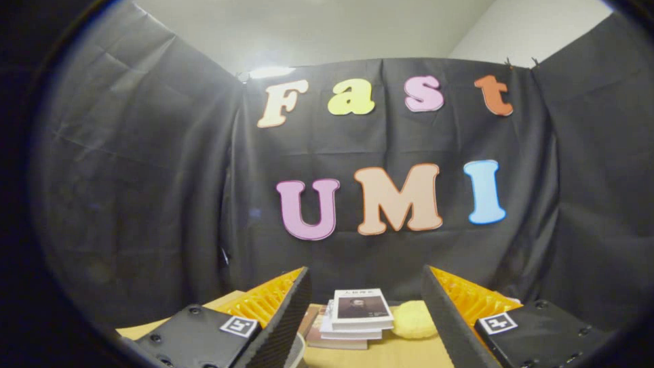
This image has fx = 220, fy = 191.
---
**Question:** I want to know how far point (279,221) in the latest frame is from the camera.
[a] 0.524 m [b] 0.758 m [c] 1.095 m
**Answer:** c

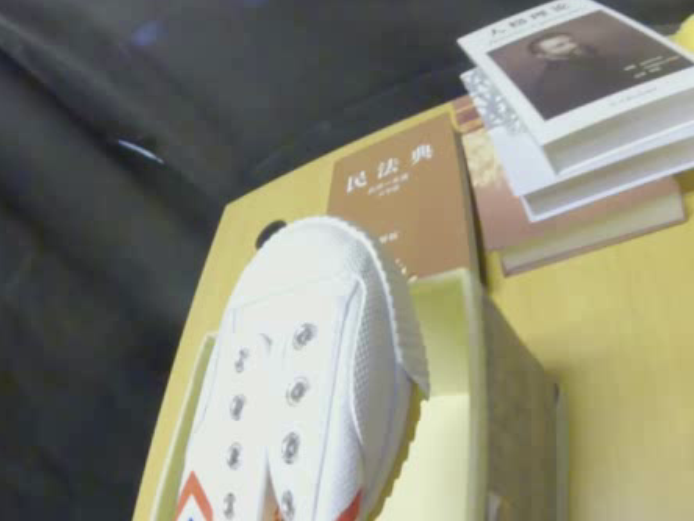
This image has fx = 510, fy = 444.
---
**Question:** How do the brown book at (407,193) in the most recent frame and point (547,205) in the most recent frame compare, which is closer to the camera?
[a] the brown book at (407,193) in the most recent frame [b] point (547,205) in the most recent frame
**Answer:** b

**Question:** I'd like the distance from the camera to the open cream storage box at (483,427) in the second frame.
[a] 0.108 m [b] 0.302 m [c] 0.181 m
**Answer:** c

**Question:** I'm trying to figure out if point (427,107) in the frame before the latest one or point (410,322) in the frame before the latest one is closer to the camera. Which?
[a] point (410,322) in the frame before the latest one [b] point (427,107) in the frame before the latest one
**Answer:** a

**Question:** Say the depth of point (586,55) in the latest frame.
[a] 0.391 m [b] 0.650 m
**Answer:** a

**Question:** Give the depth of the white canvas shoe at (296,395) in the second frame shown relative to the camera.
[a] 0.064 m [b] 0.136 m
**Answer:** b

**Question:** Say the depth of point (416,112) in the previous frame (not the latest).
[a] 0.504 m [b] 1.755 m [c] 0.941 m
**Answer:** c

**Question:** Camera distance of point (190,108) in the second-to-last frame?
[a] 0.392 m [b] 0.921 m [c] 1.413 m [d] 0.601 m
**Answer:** b

